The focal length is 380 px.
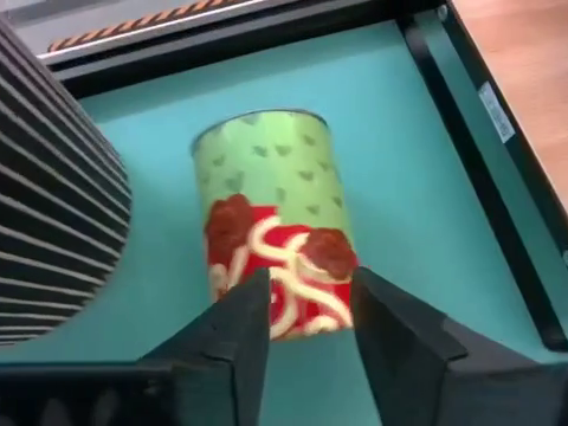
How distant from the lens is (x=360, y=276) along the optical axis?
99 mm

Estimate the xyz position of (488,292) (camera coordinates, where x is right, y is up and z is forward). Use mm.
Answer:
(96, -38, 180)

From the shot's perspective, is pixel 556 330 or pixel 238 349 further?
pixel 556 330

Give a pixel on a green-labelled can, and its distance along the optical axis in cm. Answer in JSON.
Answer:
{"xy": [272, 225], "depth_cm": 12.3}

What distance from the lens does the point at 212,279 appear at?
132mm

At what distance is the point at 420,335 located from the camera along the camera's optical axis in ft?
0.22

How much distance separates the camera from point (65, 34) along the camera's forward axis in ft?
0.69

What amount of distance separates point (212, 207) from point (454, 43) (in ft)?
0.46

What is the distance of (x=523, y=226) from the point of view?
0.19 meters

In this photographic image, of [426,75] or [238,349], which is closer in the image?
[238,349]

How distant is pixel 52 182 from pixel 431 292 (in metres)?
0.16

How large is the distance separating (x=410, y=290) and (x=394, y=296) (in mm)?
104

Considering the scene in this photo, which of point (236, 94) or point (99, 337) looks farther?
point (236, 94)

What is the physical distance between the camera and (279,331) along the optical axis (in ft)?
0.37

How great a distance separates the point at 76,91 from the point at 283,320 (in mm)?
181

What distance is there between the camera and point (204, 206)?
14.0 centimetres

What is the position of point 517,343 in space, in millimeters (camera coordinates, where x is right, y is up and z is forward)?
(106, -59, 173)

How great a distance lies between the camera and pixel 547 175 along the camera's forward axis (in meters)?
0.15
